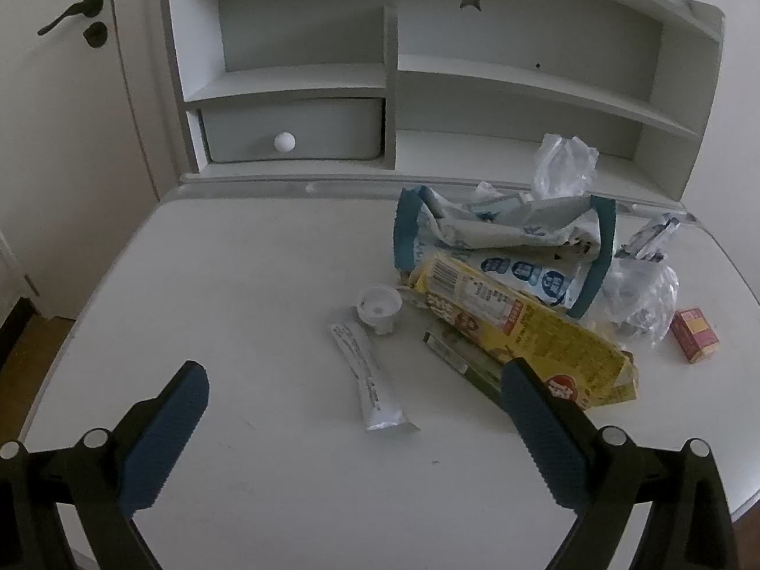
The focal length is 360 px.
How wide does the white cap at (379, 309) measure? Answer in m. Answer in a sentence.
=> To grasp the white cap at (379, 309), the gripper must open about 0.032 m.
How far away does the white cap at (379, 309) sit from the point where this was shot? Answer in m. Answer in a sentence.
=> The white cap at (379, 309) is at a depth of 0.245 m.
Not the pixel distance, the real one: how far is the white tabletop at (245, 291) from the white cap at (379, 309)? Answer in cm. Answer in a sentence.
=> The 3D distance between the white tabletop at (245, 291) and the white cap at (379, 309) comes to 10.8 cm.
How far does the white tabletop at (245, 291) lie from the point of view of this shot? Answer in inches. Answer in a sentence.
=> The camera sees the white tabletop at (245, 291) at a depth of 10.9 in.
